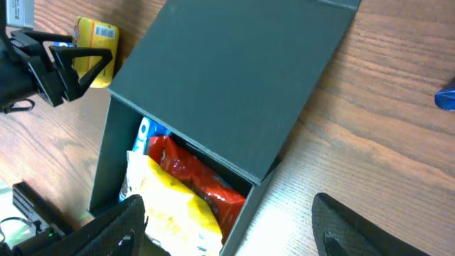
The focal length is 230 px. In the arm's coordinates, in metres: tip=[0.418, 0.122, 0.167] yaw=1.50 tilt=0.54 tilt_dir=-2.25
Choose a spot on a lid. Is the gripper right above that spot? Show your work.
Lid: at (218, 75)
Spot straight below the gripper: (297, 139)
Error right in the image ≈ -0.070 m
Error up in the image ≈ 0.067 m
Image right, in the arm's axes = (cos(yaw), sin(yaw)) = (cos(1.50), sin(1.50)) = (0.071, 0.997)
Image up, in the arm's axes = (-sin(yaw), cos(yaw)) = (-0.997, 0.071)
Move = error right * image right + error up * image up = -0.070 * (0.071, 0.997) + 0.067 * (-0.997, 0.071) = (-0.072, -0.065) m
New position = tip + move = (0.418, 0.122) + (-0.072, -0.065) = (0.346, 0.057) m
Distance to move = sqrt((-0.072)^2 + (-0.065)^2) = 0.097 m
Lined up (within 0.02 m)? 0.097 >= 0.02, so no
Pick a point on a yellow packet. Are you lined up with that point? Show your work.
Yellow packet: at (182, 228)
Spot straight below the gripper: (297, 139)
Error right in the image ≈ -0.109 m
Error up in the image ≈ -0.100 m
Image right, in the arm's axes = (cos(yaw), sin(yaw)) = (cos(1.50), sin(1.50)) = (0.071, 0.997)
Image up, in the arm's axes = (-sin(yaw), cos(yaw)) = (-0.997, 0.071)
Move = error right * image right + error up * image up = -0.109 * (0.071, 0.997) + (-0.100) * (-0.997, 0.071) = (0.092, -0.116) m
New position = tip + move = (0.418, 0.122) + (0.092, -0.116) = (0.510, 0.006) m
Distance to move = sqrt(0.092^2 + (-0.116)^2) = 0.148 m
Lined up (within 0.02 m)? 0.148 >= 0.02, so no
